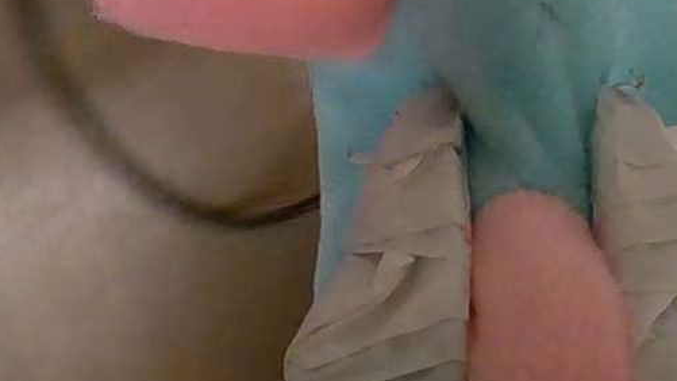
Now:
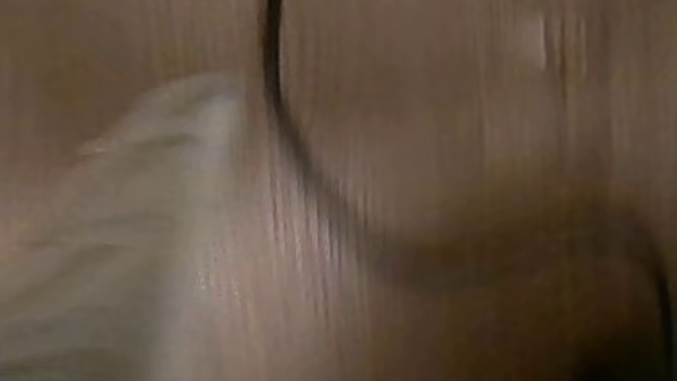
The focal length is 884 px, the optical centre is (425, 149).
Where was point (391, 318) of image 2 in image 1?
[216, 287]
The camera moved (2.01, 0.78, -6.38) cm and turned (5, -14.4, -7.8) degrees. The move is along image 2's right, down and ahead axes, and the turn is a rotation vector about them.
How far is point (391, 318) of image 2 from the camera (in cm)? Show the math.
In image 1: (216, 287)
Lens distortion: small
Without the rotation = (216, 287) rotated by (-5, 14.4, 7.8) degrees = (418, 348)
Parallax in y = 348 - 318 = 30 px
Pixels from centre = 348 - 149 = 199 px
Depth = (focal length * move down - pixels from centre * move ahead) / parallax = (884 * 0.78 - 199 * (-6.38)) / 30 = (689.52 - (-1269.62)) / 30 = 1959.14 / 30 = 65.3 cm
